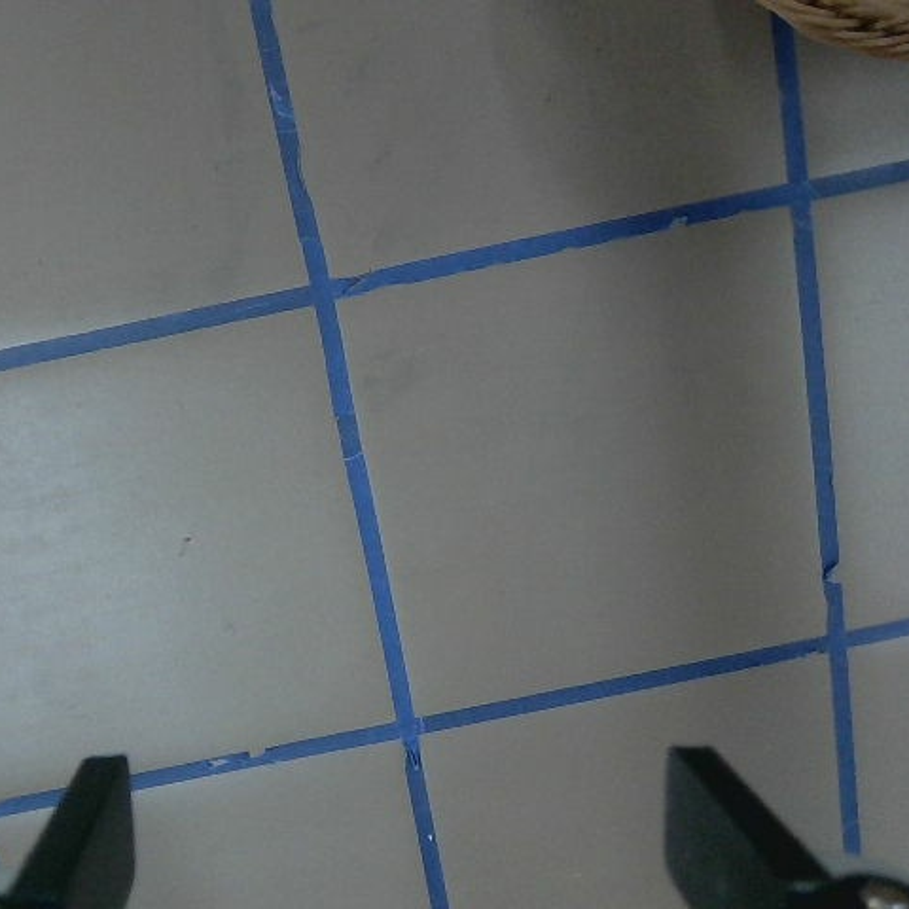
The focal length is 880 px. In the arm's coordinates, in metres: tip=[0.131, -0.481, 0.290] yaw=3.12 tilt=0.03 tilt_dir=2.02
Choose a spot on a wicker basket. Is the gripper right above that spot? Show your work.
Wicker basket: at (889, 29)
Where the gripper would land: (343, 486)
Offset right in the image: about 0.213 m
Offset up in the image: about 0.191 m
Image right, in the arm's axes = (cos(yaw), sin(yaw)) = (cos(3.12), sin(3.12)) = (-1.000, 0.022)
Image up, in the arm's axes = (-sin(yaw), cos(yaw)) = (-0.022, -1.000)
Move = offset right * image right + offset up * image up = 0.213 * (-1.000, 0.022) + 0.191 * (-0.022, -1.000) = (-0.217, -0.186) m
Goal = tip + move = (0.131, -0.481) + (-0.217, -0.186) = (-0.086, -0.667) m
Length of the move = sqrt((-0.217)^2 + (-0.186)^2) = 0.286 m
Lined up (within 0.02 m)? 0.286 >= 0.02, so no
